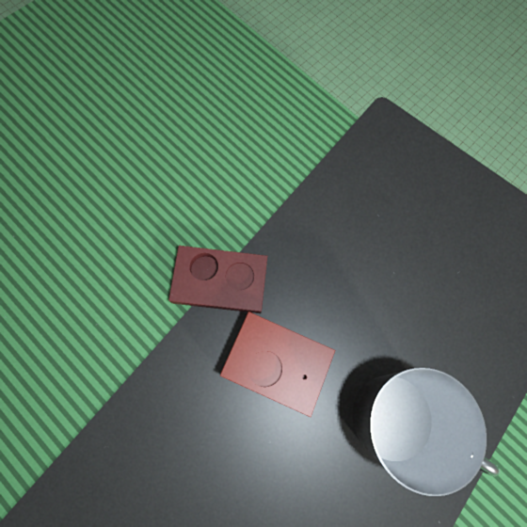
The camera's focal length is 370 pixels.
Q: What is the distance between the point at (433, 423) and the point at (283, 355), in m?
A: 0.173 m
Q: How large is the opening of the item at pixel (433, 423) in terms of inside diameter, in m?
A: 0.097 m
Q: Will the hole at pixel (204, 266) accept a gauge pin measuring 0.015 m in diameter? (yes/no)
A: yes
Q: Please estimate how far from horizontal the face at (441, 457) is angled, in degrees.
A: 84°
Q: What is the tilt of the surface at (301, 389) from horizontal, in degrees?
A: 0°
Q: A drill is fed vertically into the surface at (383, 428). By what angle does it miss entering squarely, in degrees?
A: 0°
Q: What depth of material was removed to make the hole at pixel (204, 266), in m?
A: 0.014 m
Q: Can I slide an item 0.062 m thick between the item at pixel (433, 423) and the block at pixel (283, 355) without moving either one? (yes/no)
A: no
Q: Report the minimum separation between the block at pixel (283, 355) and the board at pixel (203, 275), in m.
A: 0.004 m
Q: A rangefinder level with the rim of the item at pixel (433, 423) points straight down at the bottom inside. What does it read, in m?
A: 0.076 m
